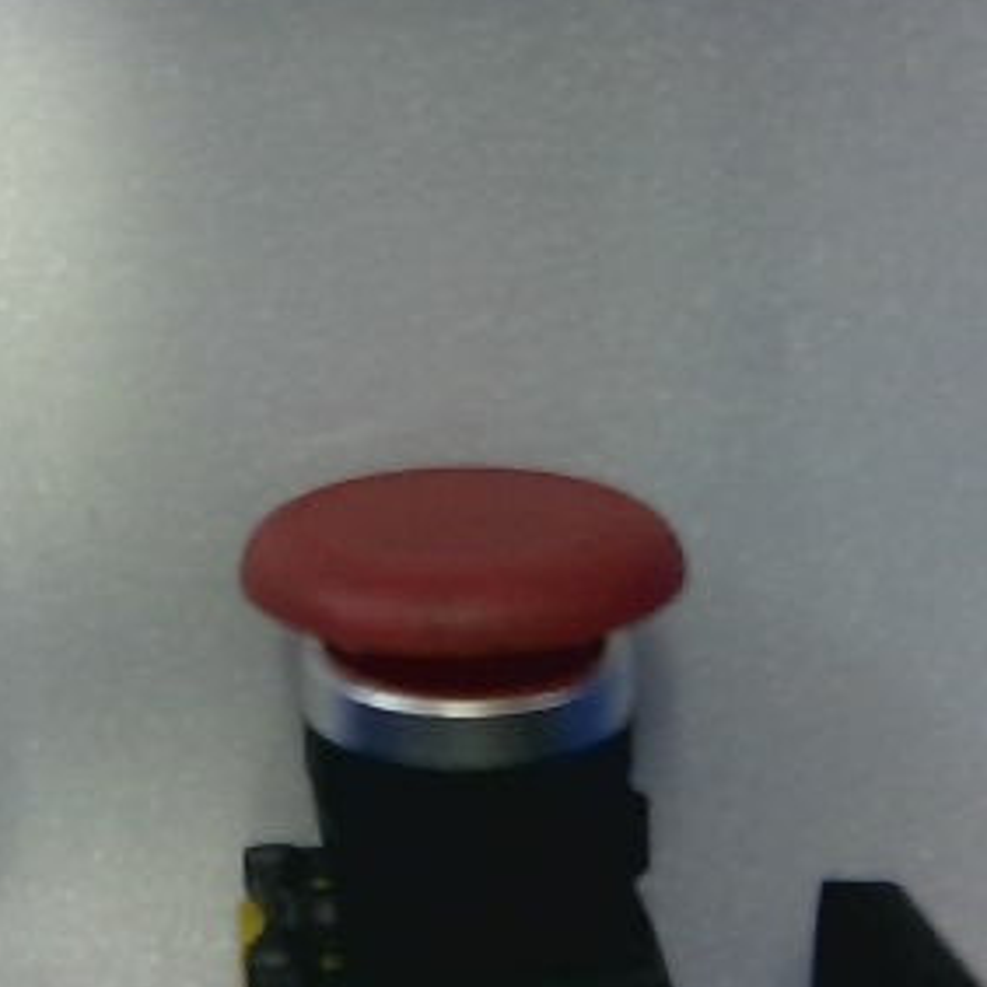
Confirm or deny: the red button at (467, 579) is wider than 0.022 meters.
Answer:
yes
